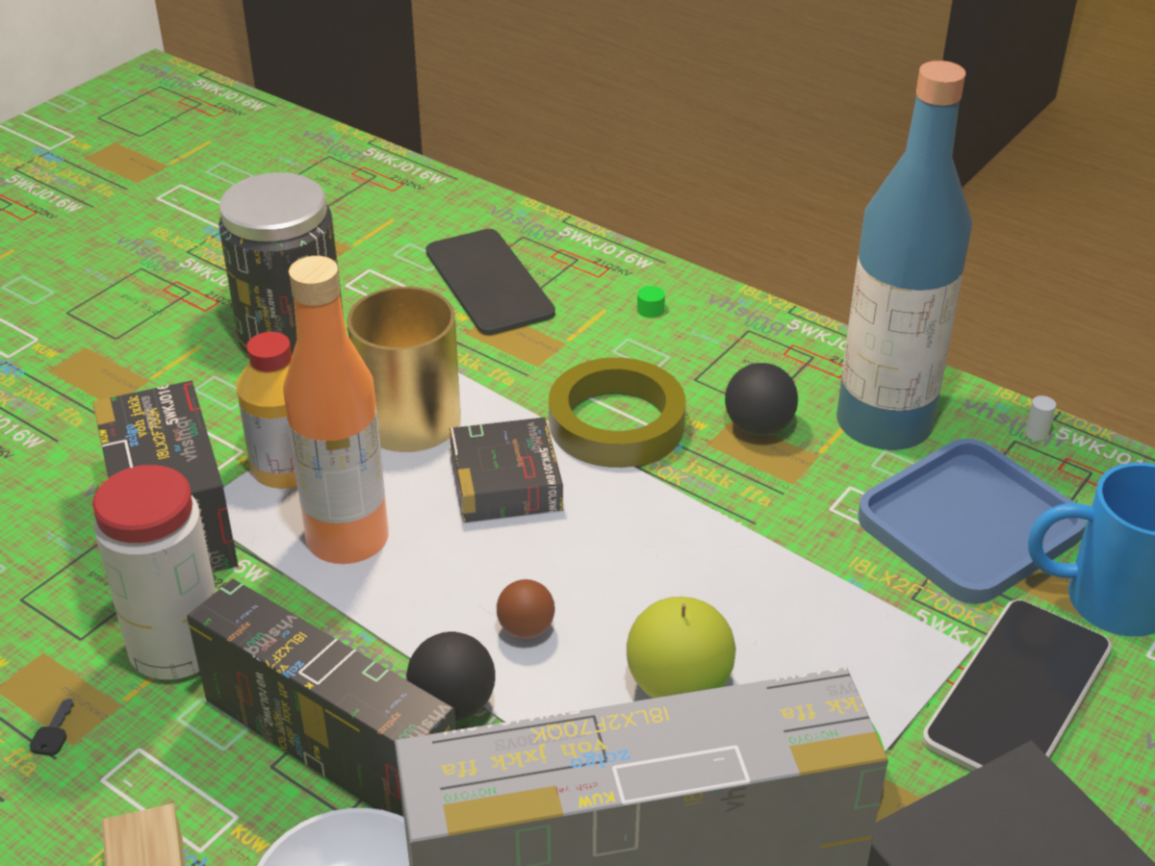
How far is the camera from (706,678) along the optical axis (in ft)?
3.229

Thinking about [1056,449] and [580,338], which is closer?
[1056,449]

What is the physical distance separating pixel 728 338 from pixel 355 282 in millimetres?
332

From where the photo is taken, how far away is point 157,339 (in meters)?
1.324

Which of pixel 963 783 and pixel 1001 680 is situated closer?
pixel 963 783

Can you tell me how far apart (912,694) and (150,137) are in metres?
0.970

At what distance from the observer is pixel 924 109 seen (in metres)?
1.058

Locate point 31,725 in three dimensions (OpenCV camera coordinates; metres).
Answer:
(-0.350, 0.187, 1.010)

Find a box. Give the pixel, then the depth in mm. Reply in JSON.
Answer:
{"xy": [505, 470], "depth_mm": 1154}

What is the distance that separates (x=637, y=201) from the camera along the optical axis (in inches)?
123.00

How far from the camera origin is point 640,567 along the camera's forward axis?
111.6cm

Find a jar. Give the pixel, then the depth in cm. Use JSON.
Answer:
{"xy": [153, 565], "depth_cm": 96.5}

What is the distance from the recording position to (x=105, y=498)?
3.168ft

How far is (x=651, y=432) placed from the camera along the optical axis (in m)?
1.192

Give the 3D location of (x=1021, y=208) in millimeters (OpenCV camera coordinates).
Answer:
(875, -443, 3108)

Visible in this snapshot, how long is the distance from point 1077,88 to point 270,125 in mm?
2401

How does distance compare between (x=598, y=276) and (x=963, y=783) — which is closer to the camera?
(x=963, y=783)

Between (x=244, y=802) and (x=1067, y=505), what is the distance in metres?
0.564

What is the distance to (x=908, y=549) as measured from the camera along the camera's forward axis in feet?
3.661
